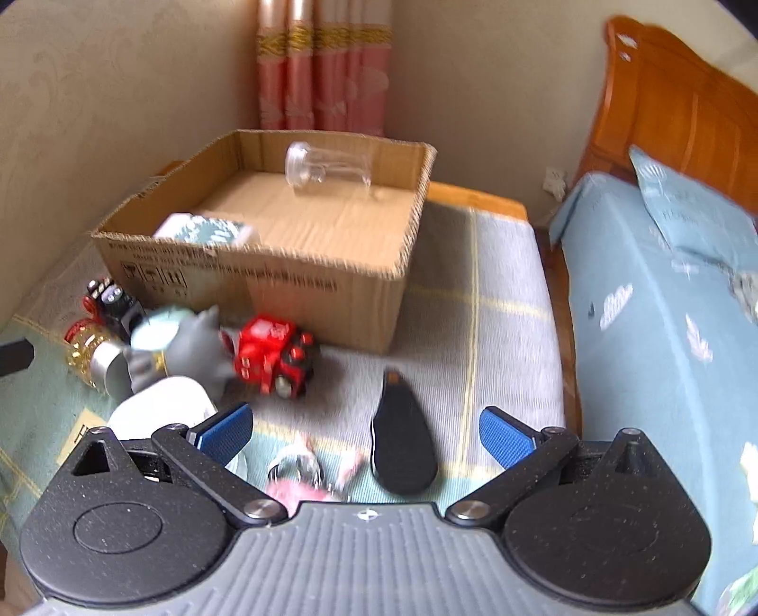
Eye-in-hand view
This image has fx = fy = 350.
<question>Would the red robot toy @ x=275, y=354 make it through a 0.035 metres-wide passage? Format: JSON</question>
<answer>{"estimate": false}</answer>
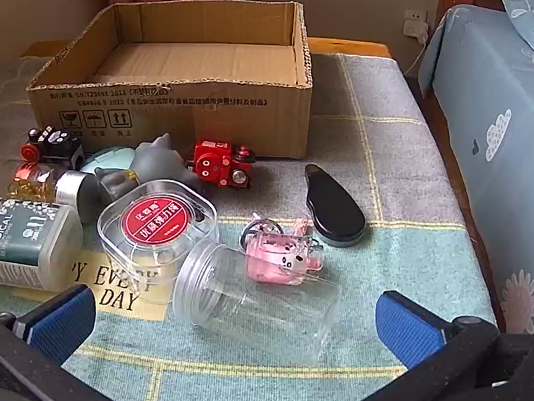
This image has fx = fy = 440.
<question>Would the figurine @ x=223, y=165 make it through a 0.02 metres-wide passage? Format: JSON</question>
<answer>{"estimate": false}</answer>
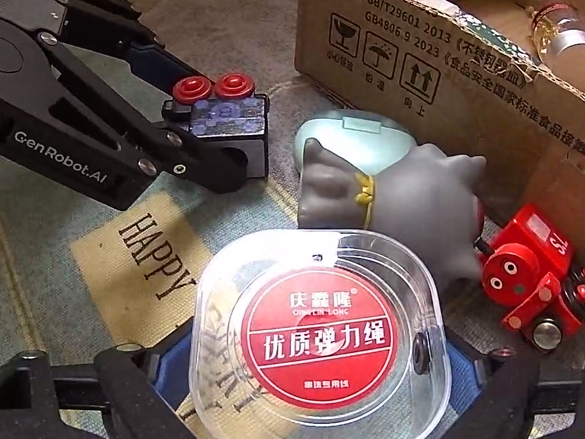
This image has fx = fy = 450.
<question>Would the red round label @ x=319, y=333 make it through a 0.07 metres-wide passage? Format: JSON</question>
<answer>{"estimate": true}</answer>
